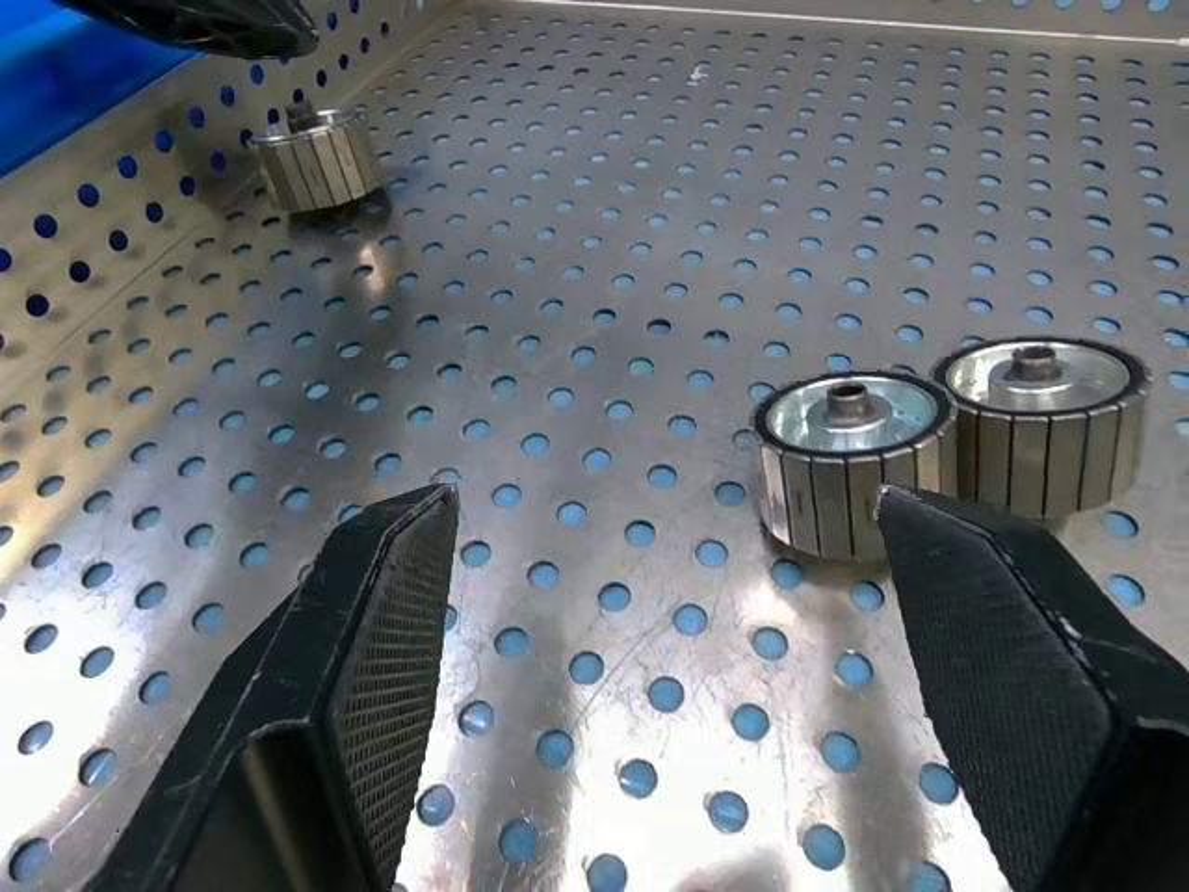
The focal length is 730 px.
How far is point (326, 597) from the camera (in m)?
0.069
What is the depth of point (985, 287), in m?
0.190
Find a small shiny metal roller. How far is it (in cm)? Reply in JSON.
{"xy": [320, 166], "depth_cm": 23.1}
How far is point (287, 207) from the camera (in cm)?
23.8
